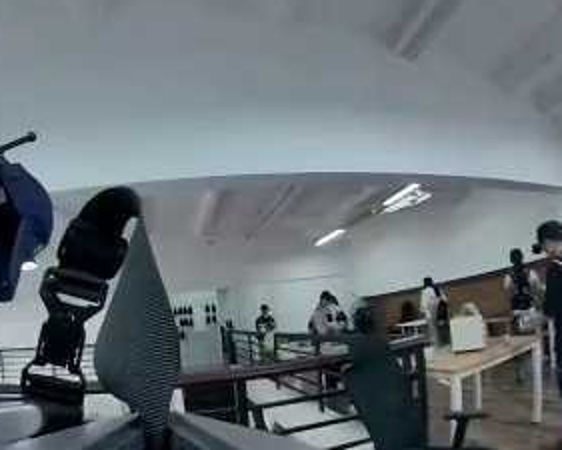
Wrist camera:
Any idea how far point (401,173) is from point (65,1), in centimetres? approx. 283 centimetres
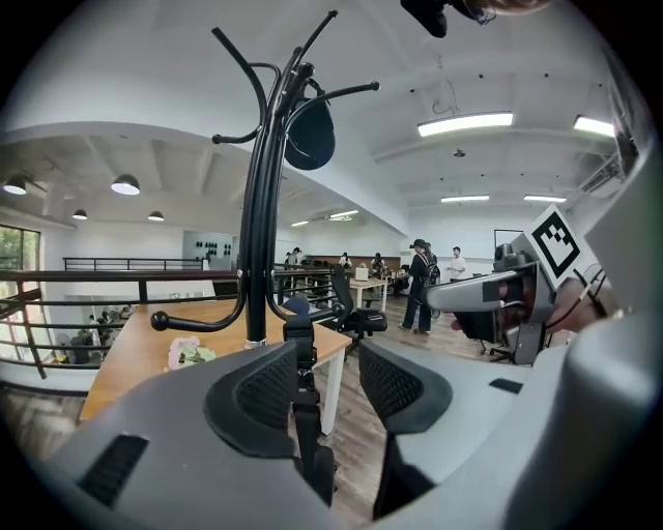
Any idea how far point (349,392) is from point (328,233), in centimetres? approx. 537 centimetres
